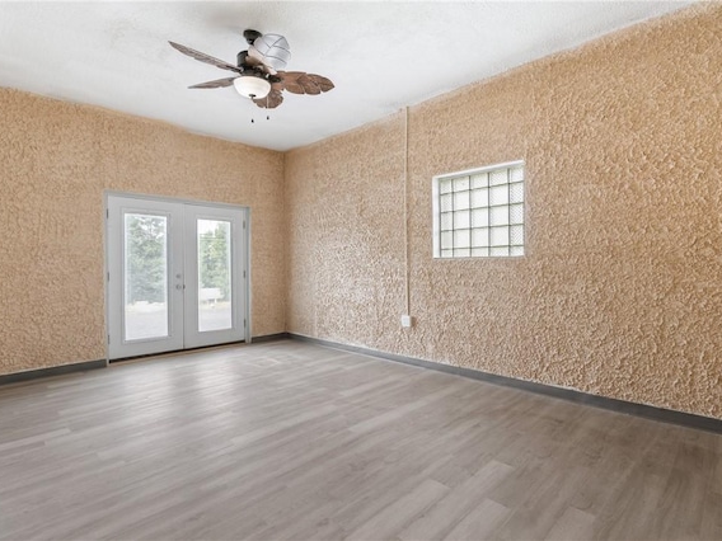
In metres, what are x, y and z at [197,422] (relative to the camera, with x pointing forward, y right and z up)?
(2.72, -1.17, -1.08)

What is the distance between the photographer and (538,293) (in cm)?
340

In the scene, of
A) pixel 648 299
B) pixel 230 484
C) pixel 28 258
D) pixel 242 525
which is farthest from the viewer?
pixel 28 258

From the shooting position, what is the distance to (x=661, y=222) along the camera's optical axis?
2804 mm

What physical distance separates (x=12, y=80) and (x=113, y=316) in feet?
8.28

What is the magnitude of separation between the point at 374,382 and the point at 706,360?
8.05 ft

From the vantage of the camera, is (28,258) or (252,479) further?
(28,258)

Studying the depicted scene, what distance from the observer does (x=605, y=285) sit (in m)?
3.05

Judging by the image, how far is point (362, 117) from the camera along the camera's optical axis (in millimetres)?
4656

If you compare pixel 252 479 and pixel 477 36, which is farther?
pixel 477 36

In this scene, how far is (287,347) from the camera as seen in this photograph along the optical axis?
17.5ft

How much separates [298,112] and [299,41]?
4.75ft

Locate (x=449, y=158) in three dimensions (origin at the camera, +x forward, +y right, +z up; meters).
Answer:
(4.03, 0.91, 1.16)

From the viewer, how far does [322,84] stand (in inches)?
116

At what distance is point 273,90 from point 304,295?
319 centimetres

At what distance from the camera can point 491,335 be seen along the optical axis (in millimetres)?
3718

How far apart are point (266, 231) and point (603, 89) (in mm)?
4369

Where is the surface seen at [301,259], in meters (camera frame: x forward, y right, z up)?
(5.76, -0.89, 0.16)

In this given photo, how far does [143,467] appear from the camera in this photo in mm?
2091

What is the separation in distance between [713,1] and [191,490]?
4.33 meters

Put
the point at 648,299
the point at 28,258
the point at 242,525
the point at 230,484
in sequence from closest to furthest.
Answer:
the point at 242,525 → the point at 230,484 → the point at 648,299 → the point at 28,258

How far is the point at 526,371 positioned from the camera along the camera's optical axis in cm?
348

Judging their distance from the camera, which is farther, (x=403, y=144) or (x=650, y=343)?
(x=403, y=144)
